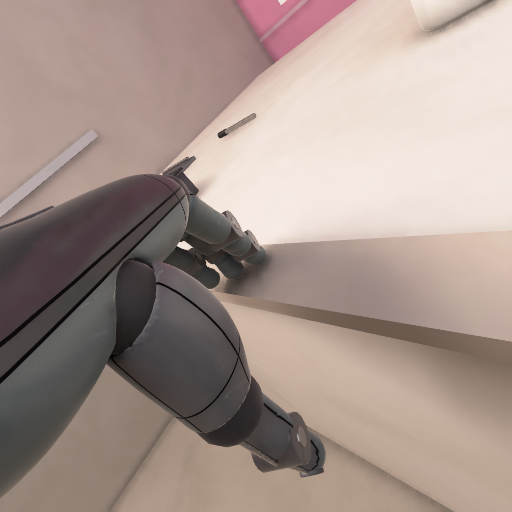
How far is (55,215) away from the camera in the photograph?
83mm

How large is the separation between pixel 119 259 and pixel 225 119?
119.2cm

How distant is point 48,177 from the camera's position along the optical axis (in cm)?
113.2

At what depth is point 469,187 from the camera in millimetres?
168

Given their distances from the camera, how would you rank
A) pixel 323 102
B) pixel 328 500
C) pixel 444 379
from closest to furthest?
pixel 444 379 < pixel 323 102 < pixel 328 500

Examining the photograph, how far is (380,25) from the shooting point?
0.590 metres

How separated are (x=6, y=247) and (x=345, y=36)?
894mm

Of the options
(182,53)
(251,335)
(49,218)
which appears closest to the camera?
(49,218)

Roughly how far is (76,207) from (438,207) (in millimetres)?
169

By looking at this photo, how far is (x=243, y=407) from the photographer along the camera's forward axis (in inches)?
4.22

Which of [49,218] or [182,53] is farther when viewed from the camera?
[182,53]

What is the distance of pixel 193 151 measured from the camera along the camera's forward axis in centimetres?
110.5

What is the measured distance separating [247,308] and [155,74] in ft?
4.544

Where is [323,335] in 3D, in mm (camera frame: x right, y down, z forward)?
(54, 64, 259)

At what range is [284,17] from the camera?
1525 millimetres

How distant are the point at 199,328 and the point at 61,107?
4.536ft

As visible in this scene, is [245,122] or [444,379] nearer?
[444,379]

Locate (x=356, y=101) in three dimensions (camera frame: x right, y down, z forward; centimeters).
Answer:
(11.8, -18.1, 37.8)

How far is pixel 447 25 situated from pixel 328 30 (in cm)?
84.2

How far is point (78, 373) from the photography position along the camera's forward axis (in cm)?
6.5

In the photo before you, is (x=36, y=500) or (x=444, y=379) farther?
(x=36, y=500)

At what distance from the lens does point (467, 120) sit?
210 millimetres

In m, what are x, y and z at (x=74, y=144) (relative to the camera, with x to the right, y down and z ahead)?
(-0.660, -0.405, 1.175)
